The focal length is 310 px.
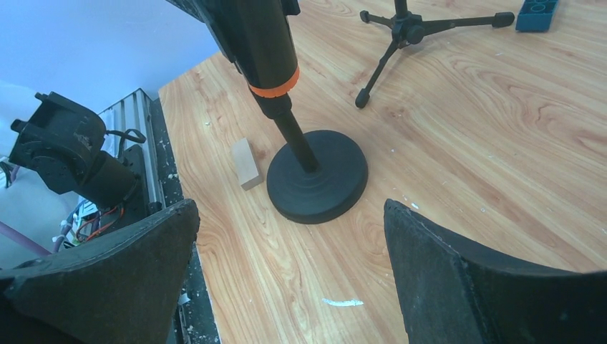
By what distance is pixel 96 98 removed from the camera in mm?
632

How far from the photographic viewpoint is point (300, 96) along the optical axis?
1.435 ft

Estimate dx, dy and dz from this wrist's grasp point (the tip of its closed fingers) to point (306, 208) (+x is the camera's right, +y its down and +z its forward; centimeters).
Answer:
(1.1, 1.9, 15.3)

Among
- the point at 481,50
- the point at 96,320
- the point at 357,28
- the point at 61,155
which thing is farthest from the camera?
the point at 357,28

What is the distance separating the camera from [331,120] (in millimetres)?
385

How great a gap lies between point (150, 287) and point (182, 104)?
50.2 centimetres

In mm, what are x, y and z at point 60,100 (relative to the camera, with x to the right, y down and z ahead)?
(-271, -79, 344)

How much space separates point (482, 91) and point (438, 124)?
6.2cm

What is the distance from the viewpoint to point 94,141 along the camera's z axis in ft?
1.184

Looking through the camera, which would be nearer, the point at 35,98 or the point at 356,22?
the point at 35,98

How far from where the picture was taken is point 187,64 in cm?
65.3

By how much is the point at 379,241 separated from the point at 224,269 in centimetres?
15.7

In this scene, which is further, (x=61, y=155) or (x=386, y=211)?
(x=61, y=155)

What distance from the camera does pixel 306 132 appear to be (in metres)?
0.364

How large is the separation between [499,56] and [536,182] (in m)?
0.172

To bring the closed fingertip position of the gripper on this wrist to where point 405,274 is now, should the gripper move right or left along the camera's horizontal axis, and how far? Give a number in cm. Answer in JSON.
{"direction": "right", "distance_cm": 4.5}

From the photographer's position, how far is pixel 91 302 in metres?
0.075

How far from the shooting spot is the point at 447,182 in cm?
28.0

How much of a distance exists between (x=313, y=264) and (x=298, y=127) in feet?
0.408

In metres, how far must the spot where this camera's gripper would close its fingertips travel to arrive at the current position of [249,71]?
0.095

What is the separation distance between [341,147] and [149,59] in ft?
1.634

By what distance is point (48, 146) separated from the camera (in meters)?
0.321

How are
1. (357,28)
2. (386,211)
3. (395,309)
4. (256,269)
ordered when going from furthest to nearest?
(357,28) → (256,269) → (395,309) → (386,211)

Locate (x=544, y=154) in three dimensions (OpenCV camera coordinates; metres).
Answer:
(0.211, -0.014, 0.263)

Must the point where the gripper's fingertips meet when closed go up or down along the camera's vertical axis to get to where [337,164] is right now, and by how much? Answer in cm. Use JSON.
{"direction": "up", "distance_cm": 2.4}

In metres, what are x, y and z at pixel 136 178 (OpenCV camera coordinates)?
(-0.232, 0.012, 0.432)

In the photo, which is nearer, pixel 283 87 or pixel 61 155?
pixel 283 87
